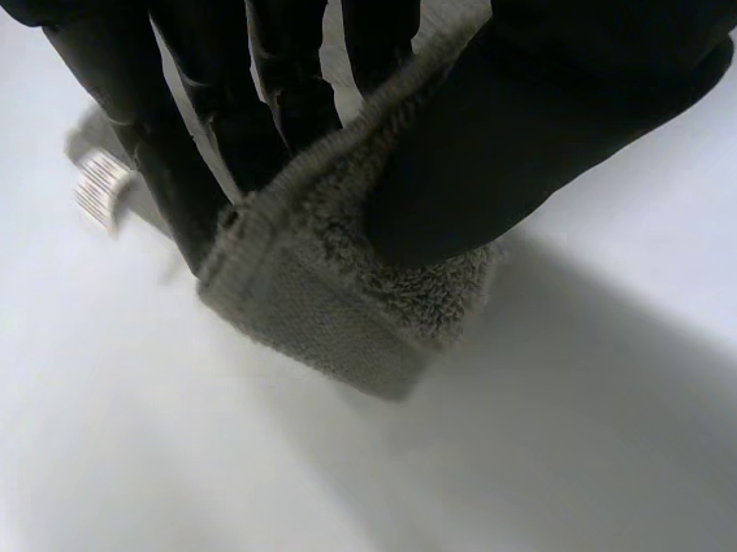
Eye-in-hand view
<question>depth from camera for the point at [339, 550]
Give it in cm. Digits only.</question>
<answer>22.7</answer>
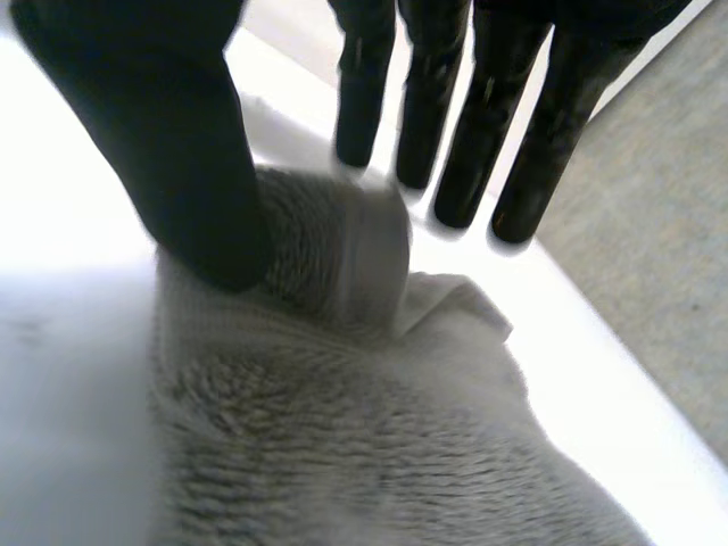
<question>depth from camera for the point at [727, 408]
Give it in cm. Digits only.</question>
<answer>52.1</answer>
